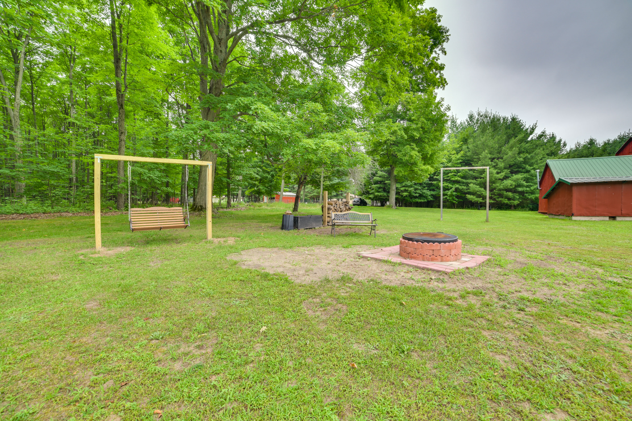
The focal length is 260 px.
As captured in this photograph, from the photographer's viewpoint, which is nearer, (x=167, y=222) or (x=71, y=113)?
(x=167, y=222)

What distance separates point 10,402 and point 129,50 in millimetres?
17819

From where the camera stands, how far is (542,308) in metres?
3.19

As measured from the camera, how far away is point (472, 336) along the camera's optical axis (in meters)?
2.54

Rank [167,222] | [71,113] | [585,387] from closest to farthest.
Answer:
[585,387]
[167,222]
[71,113]

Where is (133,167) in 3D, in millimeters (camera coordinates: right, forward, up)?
(-9966, 14016, 2344)

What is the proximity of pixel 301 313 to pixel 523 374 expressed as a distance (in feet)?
6.77

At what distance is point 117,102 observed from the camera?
1359cm

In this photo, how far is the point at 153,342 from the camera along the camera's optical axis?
7.94 ft

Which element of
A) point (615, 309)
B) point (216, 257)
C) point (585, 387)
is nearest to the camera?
point (585, 387)

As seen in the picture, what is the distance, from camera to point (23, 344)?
2.36 metres

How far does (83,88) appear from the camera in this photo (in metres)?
18.4

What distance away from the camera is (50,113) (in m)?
21.5

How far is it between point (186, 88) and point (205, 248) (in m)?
12.9

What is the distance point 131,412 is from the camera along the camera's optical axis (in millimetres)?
1631

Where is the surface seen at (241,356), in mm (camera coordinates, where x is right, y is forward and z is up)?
(-637, 2201, -1258)

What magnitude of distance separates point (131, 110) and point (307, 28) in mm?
12603

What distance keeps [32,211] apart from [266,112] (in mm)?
13509

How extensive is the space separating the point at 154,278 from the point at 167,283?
0.39m

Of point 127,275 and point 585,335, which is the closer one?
point 585,335

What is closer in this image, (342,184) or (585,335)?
(585,335)

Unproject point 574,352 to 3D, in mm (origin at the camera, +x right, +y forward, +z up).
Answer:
(2286, 2268, -1254)

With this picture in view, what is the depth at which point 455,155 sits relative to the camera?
31562 millimetres
